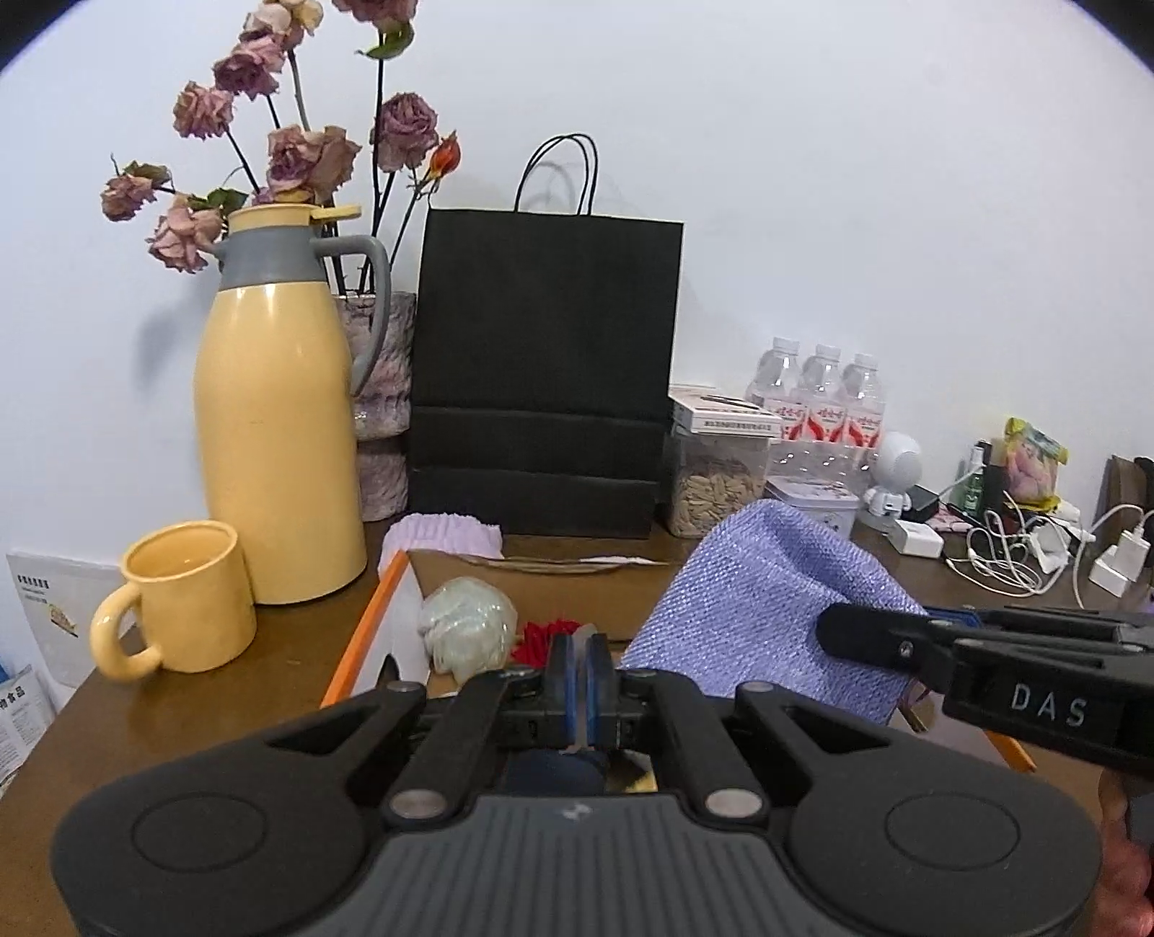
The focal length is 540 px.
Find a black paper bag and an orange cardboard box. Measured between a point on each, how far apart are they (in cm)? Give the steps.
Black paper bag: at (542, 374), depth ≈ 50.2 cm
Orange cardboard box: at (364, 634), depth ≈ 25.1 cm
Offset in the image plane ≈ 21.1 cm
Depth offset = 50.2 − 25.1 = 25.1 cm
Straight-line distance = √(offset in the image plane² + depth offset²) = √(21.1² + 25.1²) = 32.8 cm
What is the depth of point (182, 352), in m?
0.54
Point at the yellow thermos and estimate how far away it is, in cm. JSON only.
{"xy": [277, 447], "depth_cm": 34.3}
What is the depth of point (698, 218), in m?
0.55
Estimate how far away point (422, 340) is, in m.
0.48
